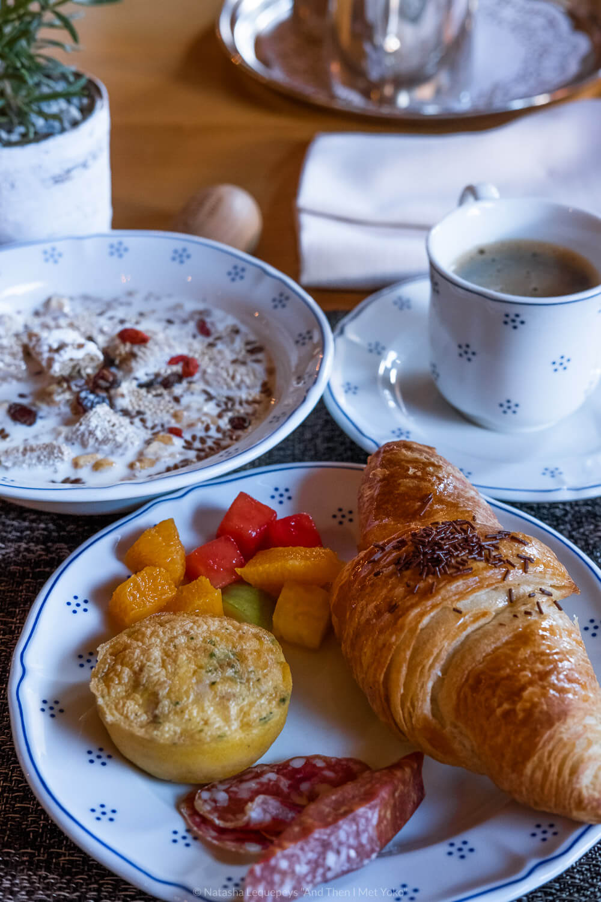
Question: Distance of the wooden salt shaker from the lens? I need it in centimeters. Just the number.
Answer: 67.1

Question: does the diced watermelon near (246, 522) exceed 100 centimetres in distance from the camera
Yes or no?
Answer: no

Question: How distant is the egg muffin near (191, 696) from the diced orange fruit near (290, 567)? I need it in centimeters. Just the number.
Answer: 7.0

Question: Let me know the depth of the salami slice near (274, 791). I need it in centimeters. Just the number.
Answer: 41.4

Question: Is the point at (407, 352) more in the foreground than the egg muffin? Yes or no?
Answer: no

